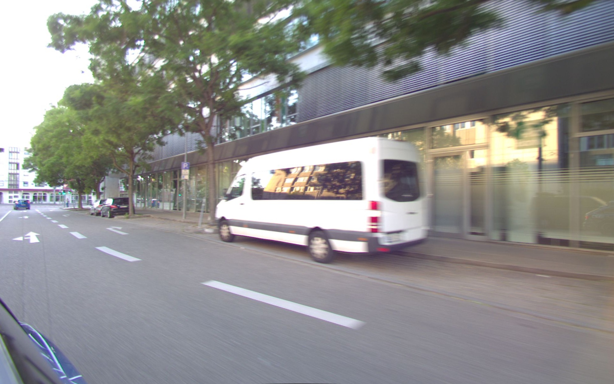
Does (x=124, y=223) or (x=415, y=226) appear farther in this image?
(x=124, y=223)

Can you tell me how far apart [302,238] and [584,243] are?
21.7 feet

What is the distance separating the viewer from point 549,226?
7886 millimetres

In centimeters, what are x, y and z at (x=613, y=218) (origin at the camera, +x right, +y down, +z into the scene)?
(687, 59, 704)

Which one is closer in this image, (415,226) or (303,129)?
(415,226)

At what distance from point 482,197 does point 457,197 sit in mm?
683

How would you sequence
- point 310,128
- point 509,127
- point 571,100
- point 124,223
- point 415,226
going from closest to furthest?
point 415,226, point 571,100, point 509,127, point 310,128, point 124,223

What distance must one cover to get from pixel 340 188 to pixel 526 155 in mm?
5044

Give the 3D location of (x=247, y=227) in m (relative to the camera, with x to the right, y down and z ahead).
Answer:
(-1.52, 0.98, 8.97)

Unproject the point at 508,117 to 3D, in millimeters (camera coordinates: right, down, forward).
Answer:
(5996, -2065, 9260)

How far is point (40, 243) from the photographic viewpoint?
1081 centimetres

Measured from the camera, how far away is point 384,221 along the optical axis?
230 inches

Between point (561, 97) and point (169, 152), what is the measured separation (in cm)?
2722

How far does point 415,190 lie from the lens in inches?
252

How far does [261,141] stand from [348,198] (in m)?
9.67

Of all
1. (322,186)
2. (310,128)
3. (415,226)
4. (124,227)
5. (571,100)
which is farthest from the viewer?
(124,227)

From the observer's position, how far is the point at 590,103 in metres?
7.77

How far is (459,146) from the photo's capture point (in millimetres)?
9563

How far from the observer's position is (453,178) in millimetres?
9778

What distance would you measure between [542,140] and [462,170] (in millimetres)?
2160

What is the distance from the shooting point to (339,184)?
8544 millimetres

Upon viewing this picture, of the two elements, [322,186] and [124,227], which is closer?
[322,186]

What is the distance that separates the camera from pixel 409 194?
6320 mm
